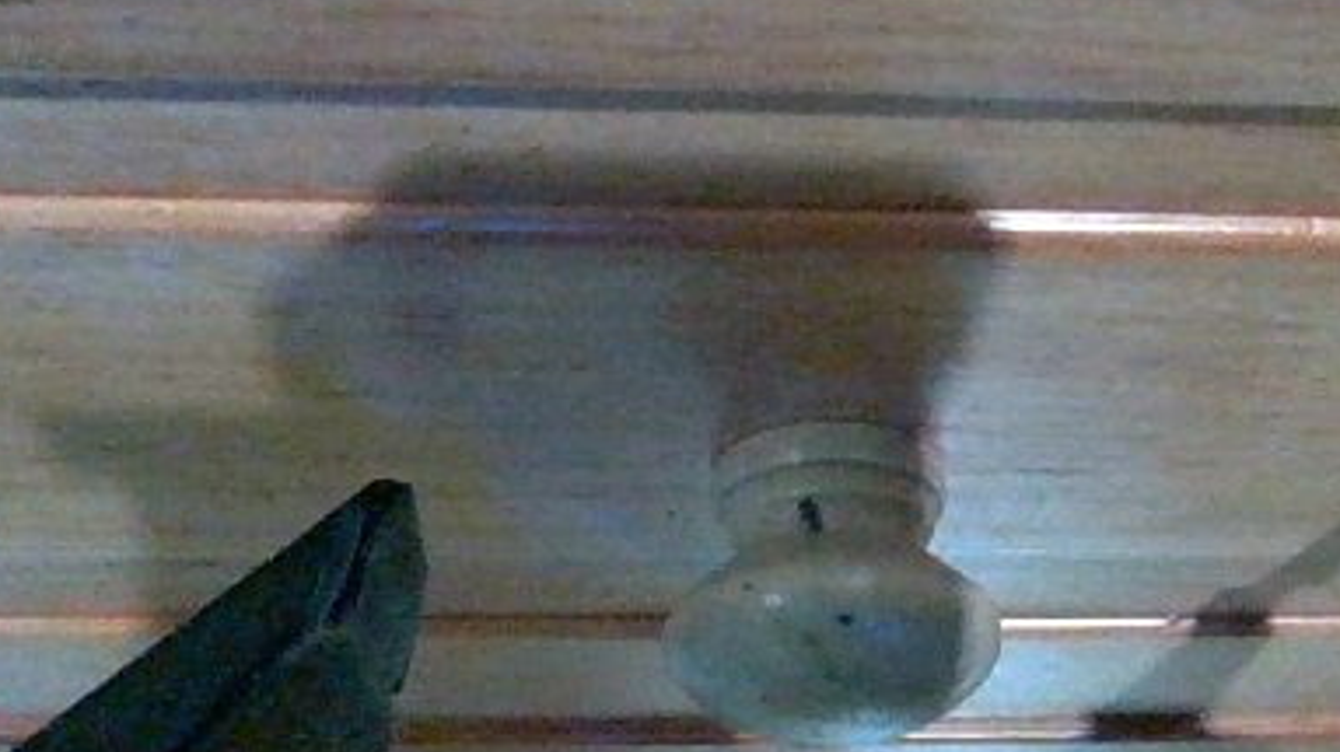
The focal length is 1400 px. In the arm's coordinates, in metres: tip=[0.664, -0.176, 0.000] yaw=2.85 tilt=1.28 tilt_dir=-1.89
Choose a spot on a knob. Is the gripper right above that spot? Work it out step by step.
Knob: pixel (823, 610)
Spot straight below the gripper: (971, 544)
Error right in the image ≈ -0.011 m
Error up in the image ≈ -0.009 m
Image right, in the arm's axes = (cos(yaw), sin(yaw)) = (cos(2.85), sin(2.85)) = (-0.958, 0.287)
Image up, in the arm's axes = (-sin(yaw), cos(yaw)) = (-0.287, -0.958)
Move = error right × image right + error up × image up = -0.011 × (-0.958, 0.287) + (-0.009) × (-0.287, -0.958) = (0.013, 0.005) m
New position = tip + move = (0.664, -0.176) + (0.013, 0.005) = (0.677, -0.171) m
Length of the move = √(0.013² + 0.005²) = 0.014 m
Lined up (within 0.02 m)? 0.014 < 0.02, so yes
